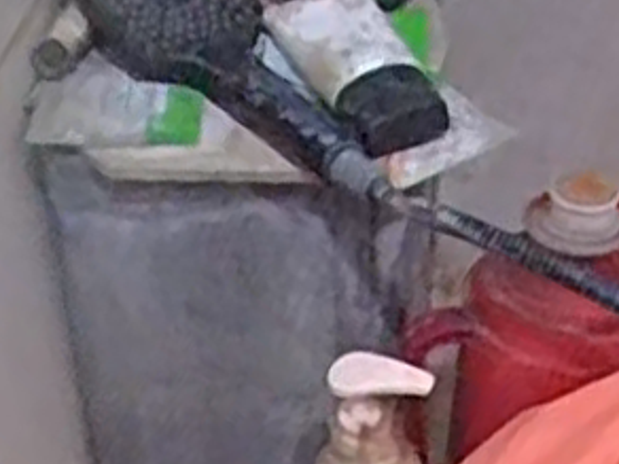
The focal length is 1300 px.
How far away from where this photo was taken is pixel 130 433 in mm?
895

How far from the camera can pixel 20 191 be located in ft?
2.464

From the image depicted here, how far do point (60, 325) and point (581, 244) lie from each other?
339 mm

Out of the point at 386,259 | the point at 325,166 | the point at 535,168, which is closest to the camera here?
the point at 325,166

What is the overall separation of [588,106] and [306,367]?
31.0 cm

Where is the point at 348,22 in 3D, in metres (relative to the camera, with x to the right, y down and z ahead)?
(0.024, -0.127, 0.787)

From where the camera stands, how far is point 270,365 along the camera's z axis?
32.59 inches

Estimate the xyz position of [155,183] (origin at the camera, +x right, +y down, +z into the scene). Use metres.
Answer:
(-0.087, -0.028, 0.728)

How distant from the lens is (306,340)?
2.674ft

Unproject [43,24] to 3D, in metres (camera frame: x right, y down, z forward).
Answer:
(-0.162, -0.127, 0.782)

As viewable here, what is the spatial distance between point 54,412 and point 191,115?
240 millimetres

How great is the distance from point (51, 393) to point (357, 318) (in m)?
0.212

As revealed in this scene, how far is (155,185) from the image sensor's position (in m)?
0.747

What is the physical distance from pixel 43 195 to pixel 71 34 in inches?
4.06

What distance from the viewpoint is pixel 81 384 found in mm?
877

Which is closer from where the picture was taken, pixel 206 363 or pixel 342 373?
pixel 342 373

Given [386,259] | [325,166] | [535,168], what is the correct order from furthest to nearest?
[535,168]
[386,259]
[325,166]

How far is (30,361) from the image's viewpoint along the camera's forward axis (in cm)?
80.4

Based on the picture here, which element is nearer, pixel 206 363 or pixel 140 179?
pixel 140 179

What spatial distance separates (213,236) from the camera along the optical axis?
0.774m

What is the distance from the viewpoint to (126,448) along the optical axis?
2.967 feet

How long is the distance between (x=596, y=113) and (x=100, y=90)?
1.288ft
